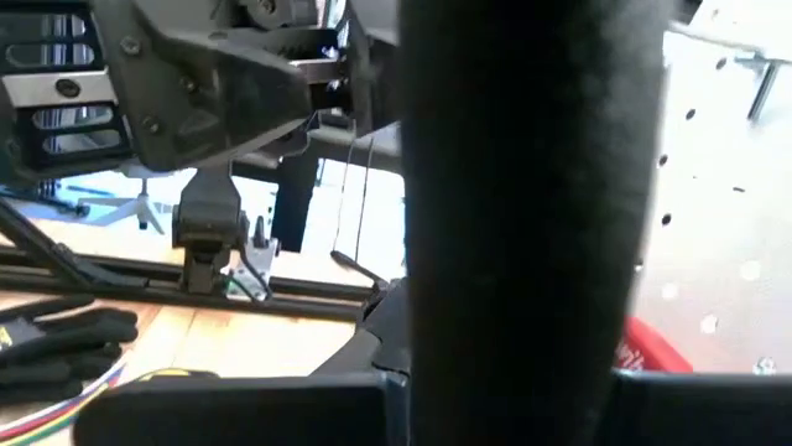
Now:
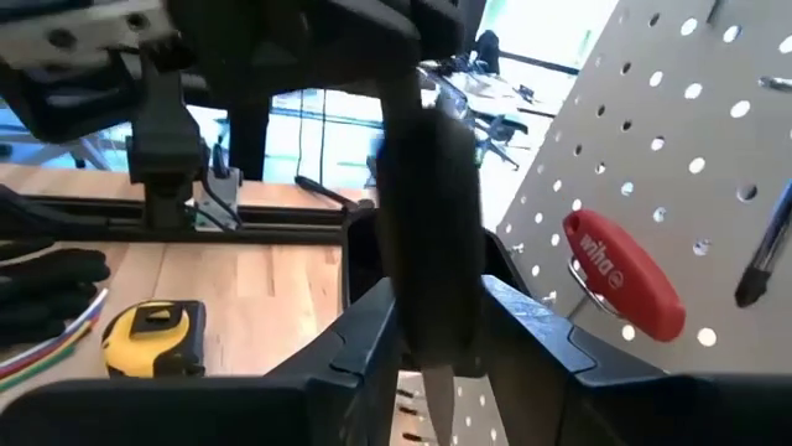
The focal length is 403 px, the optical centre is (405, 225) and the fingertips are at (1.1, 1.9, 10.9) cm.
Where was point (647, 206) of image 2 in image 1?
[694, 312]
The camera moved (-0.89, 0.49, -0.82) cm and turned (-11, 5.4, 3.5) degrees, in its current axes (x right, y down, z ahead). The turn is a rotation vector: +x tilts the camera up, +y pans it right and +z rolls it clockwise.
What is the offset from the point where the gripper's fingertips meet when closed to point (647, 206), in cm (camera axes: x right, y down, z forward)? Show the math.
Same point in image 1: (694, 312)
Lens distortion: small
With the camera's turn undone = (694, 312) rotated by (11, -5.4, -3.5) degrees = (638, 215)
Shift in x = 638 - 647 = -9 px, too small to triangulate
Depth ≈ 18.3 cm
Right of the camera = (x - centre x) × depth / focal length = (647 - 405) × 18.3 / 403 = 11.0 cm
Down from the camera = (y - centre y) × depth / focal length = (206 - 225) × 18.3 / 403 = -0.9 cm
From the fingertips = (right, down, depth) - fingertips = (11.0, -0.9, 18.3) - (1.1, 1.9, 10.9) = (9.9, -2.8, 7.4) cm
Would closing now pinch that exact spot? no
